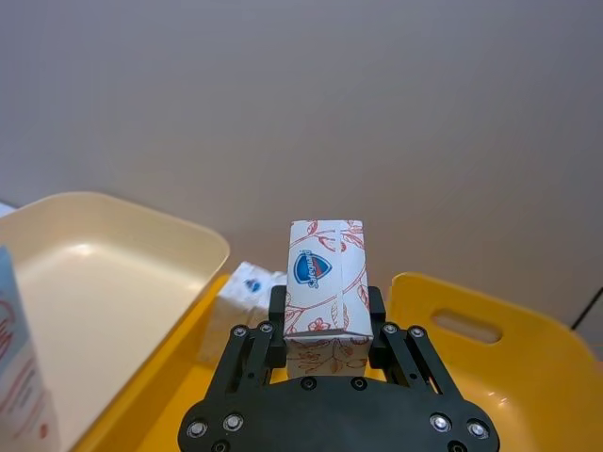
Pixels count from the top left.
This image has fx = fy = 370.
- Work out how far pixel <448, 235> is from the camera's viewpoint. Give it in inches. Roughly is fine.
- About 15 in from the camera.
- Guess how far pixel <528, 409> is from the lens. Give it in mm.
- Roughly 407 mm from the viewpoint.
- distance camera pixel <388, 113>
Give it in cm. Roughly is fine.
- It's about 35 cm away.
